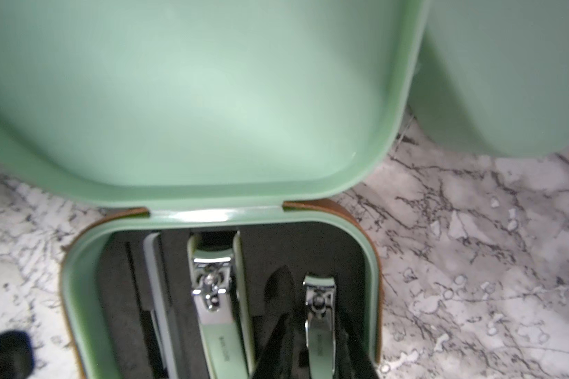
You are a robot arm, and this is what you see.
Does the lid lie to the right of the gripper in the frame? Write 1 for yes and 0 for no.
0
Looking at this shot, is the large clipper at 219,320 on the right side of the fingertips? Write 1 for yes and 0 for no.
0
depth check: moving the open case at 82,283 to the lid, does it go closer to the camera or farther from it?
Closer
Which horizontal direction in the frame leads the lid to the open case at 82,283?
Left
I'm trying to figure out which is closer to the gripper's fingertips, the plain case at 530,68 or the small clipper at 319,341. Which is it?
The small clipper
